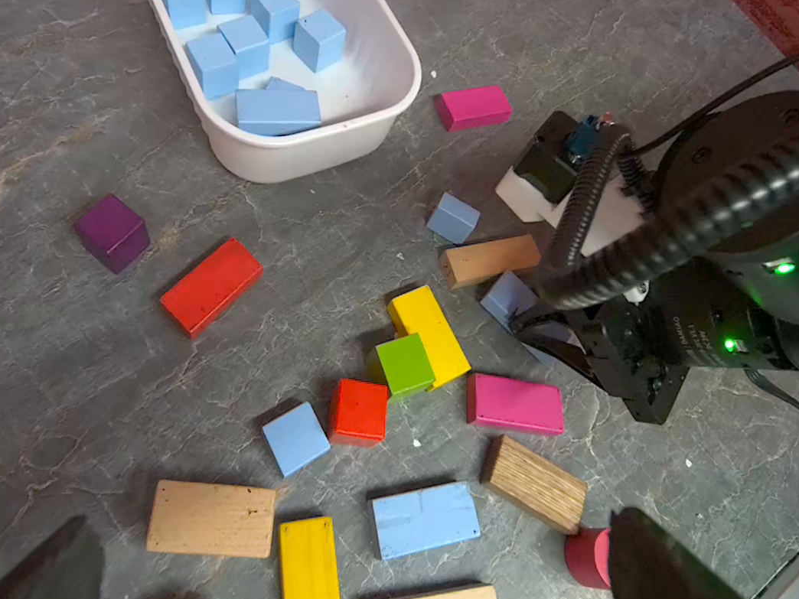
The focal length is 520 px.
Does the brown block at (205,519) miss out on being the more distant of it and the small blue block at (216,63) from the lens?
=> yes
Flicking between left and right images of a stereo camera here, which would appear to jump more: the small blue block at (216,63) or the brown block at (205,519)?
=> the brown block
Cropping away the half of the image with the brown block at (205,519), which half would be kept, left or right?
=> right
